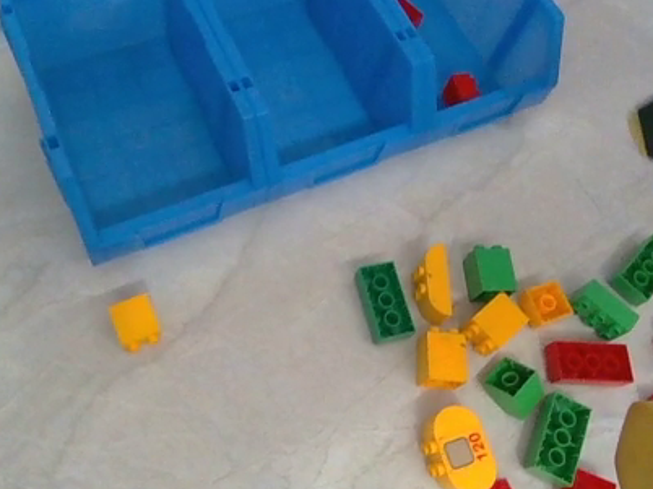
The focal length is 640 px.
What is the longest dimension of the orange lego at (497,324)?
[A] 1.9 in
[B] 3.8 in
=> [A] 1.9 in
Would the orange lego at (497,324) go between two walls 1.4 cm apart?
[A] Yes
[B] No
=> [B] No
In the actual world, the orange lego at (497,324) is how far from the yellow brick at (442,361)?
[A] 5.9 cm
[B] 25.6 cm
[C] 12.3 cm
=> [A] 5.9 cm
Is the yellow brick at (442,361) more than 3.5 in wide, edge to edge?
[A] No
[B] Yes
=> [A] No
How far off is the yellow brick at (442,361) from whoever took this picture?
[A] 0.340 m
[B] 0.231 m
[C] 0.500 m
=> [C] 0.500 m
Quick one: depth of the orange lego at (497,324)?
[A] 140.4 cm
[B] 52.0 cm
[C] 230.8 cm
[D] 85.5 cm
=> [B] 52.0 cm
